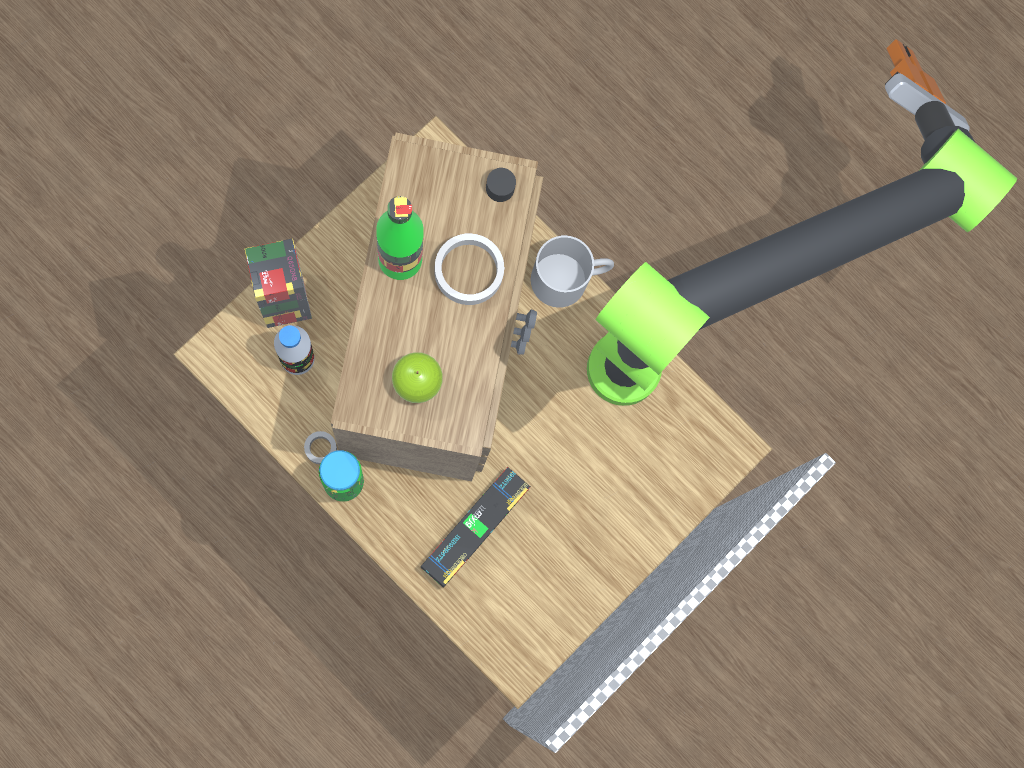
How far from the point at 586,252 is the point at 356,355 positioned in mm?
437

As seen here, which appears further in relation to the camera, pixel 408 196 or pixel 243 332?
pixel 243 332

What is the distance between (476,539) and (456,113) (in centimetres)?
125.5

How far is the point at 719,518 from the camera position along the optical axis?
2670mm

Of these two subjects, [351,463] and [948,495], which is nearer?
[351,463]

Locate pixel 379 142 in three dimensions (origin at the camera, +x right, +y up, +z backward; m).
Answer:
(-0.279, 0.508, -3.146)

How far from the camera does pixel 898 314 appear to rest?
315.8cm

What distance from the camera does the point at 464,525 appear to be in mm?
2209

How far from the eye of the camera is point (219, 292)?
10.050ft

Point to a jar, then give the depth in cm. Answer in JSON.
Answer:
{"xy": [341, 475], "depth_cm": 210.7}

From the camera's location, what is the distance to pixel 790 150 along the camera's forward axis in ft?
10.53

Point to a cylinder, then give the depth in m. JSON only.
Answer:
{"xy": [500, 184], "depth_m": 2.032}

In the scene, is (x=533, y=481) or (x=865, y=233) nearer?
(x=865, y=233)

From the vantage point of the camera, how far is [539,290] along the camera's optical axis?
2.28 metres

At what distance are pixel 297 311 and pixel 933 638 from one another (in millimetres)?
1559

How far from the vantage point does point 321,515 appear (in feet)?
9.83

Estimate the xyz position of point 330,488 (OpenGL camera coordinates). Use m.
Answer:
(-0.257, -0.148, -2.120)

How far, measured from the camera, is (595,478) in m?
2.27

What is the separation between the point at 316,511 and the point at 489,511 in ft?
2.82
